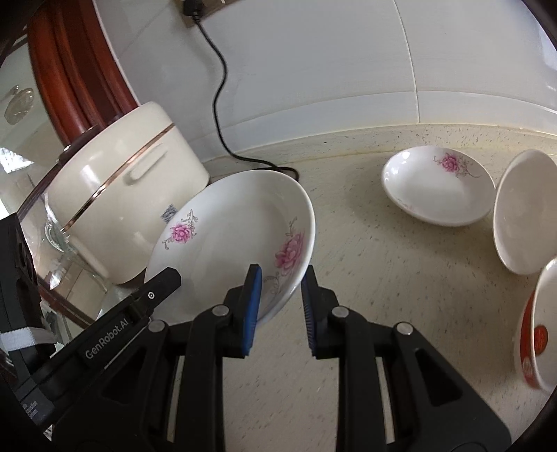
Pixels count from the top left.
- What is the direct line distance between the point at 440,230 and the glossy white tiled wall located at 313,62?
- 10.6 in
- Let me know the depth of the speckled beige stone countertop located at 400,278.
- 6.3 in
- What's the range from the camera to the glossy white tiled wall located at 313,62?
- 9.5 in
